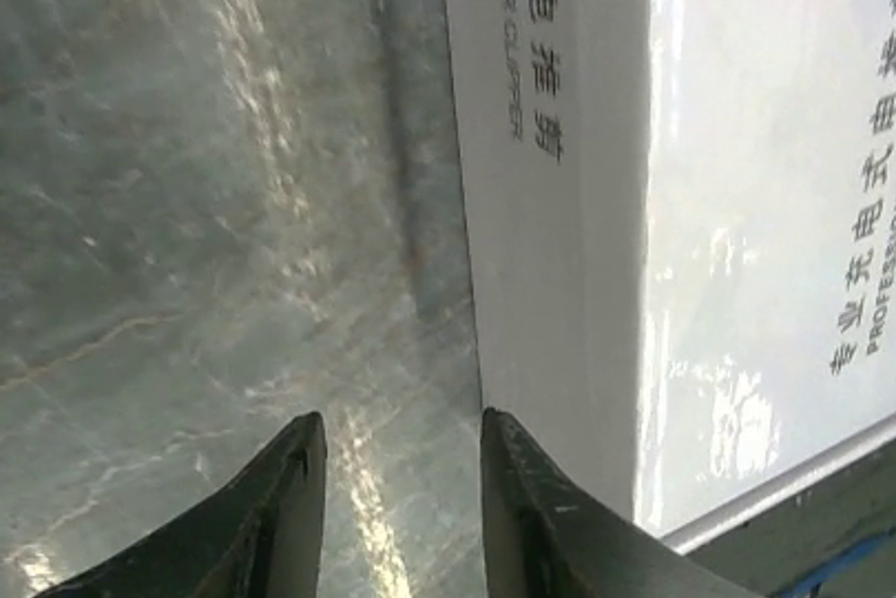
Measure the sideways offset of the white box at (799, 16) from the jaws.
0.064 metres right
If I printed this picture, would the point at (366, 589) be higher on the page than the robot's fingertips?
No
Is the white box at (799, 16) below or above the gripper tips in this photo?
Above
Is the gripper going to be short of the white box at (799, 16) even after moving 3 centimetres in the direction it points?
Yes
